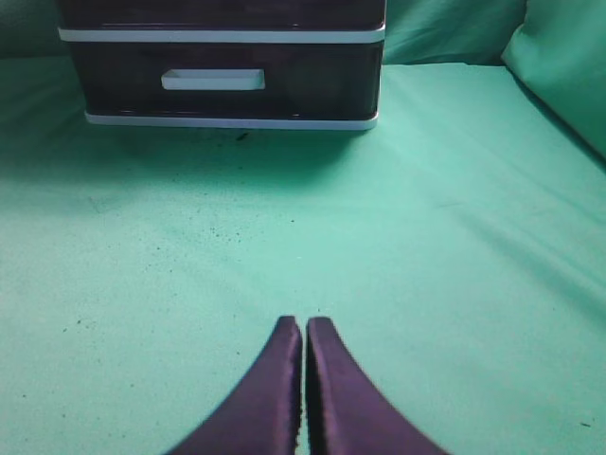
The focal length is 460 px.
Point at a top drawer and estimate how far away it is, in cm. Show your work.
Position in the image: (123, 14)
Endpoints: (62, 15), (383, 15)
Apparent span = 383 − 62 = 321 px
Physical span ≈ 31.2 cm
Distance from the camera = focal length × physical span / apparent span = 460 × 31.2 / 321 = 44.7 cm
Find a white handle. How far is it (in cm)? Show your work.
Position in the image: (175, 80)
Endpoints: (162, 80), (263, 80)
Apparent span = 263 − 162 = 101 px
Physical span ≈ 9.8 cm
Distance from the camera = focal length × physical span / apparent span = 460 × 9.8 / 101 = 44.6 cm
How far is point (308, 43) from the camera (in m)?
0.439
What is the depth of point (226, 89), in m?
0.479
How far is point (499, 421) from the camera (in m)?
0.226
